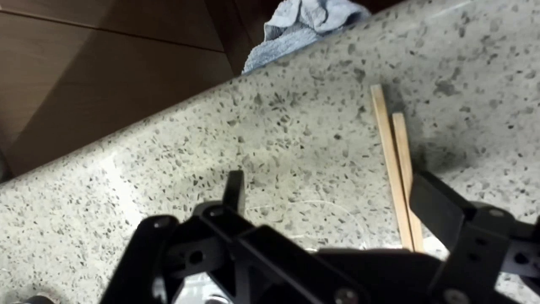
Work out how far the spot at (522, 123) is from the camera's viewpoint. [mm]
146
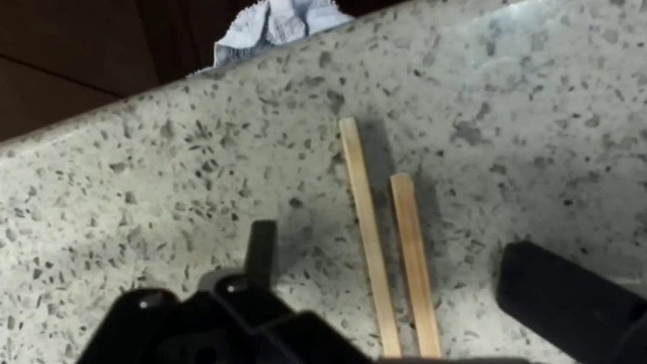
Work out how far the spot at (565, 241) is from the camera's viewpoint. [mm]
155
